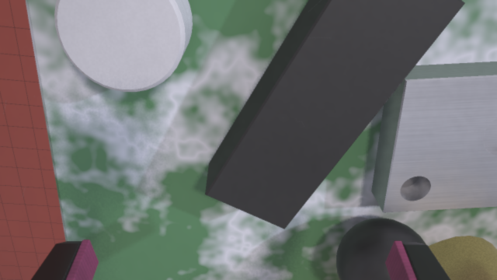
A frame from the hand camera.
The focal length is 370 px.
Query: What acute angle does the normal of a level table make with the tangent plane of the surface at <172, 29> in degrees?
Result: 90
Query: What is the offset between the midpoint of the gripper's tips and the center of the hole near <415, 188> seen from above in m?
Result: 0.076
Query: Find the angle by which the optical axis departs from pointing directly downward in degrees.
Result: 28
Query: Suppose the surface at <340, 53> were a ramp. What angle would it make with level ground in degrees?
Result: 0
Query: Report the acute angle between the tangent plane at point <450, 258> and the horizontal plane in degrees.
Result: 90
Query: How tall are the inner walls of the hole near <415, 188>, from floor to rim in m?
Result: 0.010
